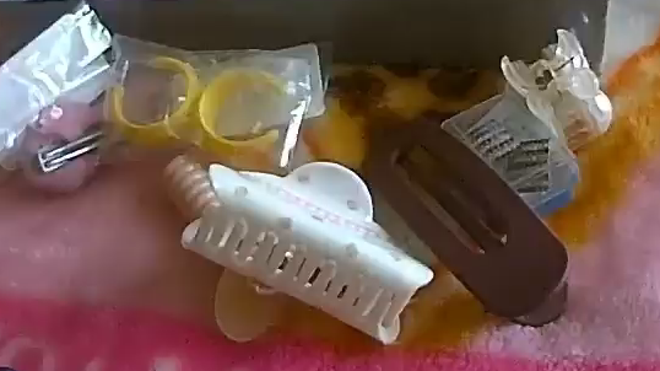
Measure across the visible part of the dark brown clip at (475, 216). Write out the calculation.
Actual span ≈ 3.3 cm
Endpoints: (435, 256), (508, 185)
Span in the image = √((508 - 435)² + (256 - 185)²) = 102 px
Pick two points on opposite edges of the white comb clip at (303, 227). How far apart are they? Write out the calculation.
Actual span ≈ 7.1 cm
Endpoints: (209, 184), (426, 283)
Span in the image = √((426 - 209)² + (283 - 184)²) = 239 px
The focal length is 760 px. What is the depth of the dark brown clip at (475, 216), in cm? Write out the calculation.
Depth = focal length × actual span / span in the image = 760 × 3.3 / 102 = 24.6 cm
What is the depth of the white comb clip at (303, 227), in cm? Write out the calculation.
Depth = focal length × actual span / span in the image = 760 × 7.1 / 239 = 22.6 cm
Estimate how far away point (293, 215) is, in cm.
22.5
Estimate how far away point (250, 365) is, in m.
0.234
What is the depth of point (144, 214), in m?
0.285
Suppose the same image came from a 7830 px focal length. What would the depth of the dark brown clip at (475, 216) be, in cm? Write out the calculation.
Depth = focal length × actual span / span in the image = 7830 × 3.3 / 102 = 253.3 cm
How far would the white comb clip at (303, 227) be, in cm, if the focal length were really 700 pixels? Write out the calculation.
Depth = focal length × actual span / span in the image = 700 × 7.1 / 239 = 20.8 cm
